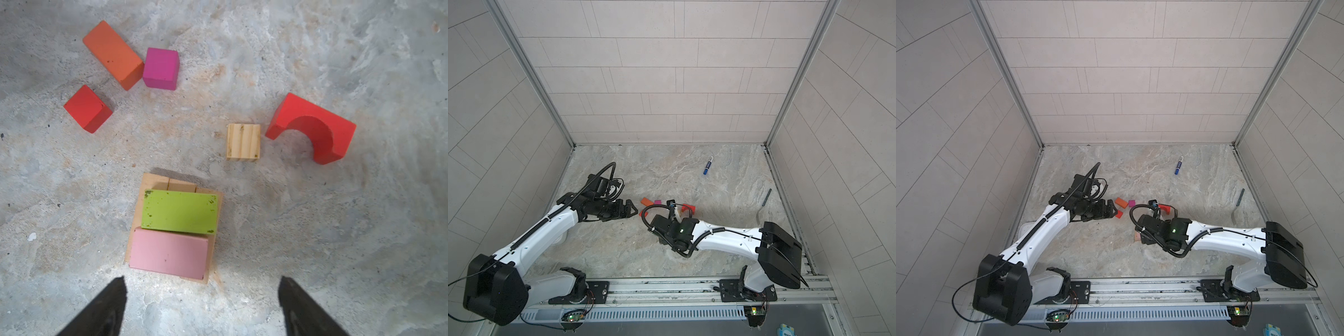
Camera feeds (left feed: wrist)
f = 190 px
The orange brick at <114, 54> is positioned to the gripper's left.
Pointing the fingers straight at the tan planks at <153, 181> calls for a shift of 4.2 cm left and 1.1 cm up.
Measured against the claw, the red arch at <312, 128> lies right.
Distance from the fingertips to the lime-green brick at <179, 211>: 6.6 cm.
